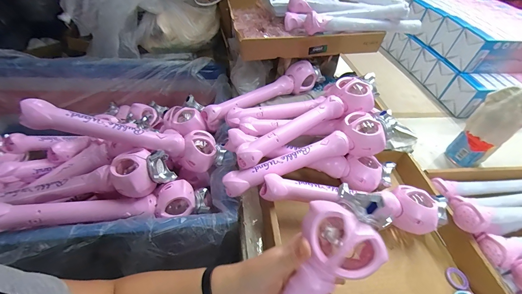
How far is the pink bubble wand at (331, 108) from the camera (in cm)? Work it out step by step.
Endpoints: (235, 151), (372, 87)
Physical span ≈ 32.4 cm
Span in pixels = √((372 − 235)² + (151 − 87)²) = 151 px
Focal length ≈ 250 px
Distance = focal length × physical span / span in pixels = 250 × 32.4 / 151 = 53.6 cm
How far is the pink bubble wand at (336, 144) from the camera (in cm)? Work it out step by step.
Endpoints: (230, 196), (381, 123)
Physical span ≈ 34.5 cm
Span in pixels = √((381 − 230)² + (196 − 123)²) = 168 px
Distance = focal length × physical span / span in pixels = 250 × 34.5 / 168 = 51.3 cm
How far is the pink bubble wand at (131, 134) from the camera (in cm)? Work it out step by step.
Endpoints: (20, 119), (218, 156)
Physical span ≈ 40.8 cm
Span in pixels = √((218 − 20)² + (156 − 119)²) = 201 px
Distance = focal length × physical span / span in pixels = 250 × 40.8 / 201 = 50.7 cm
